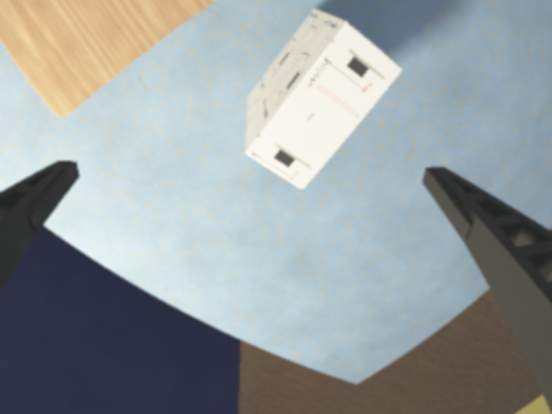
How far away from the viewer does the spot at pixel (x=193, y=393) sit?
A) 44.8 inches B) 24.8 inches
B)
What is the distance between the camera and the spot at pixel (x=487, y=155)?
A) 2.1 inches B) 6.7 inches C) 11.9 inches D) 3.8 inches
C)
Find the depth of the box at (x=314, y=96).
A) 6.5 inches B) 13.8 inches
A)
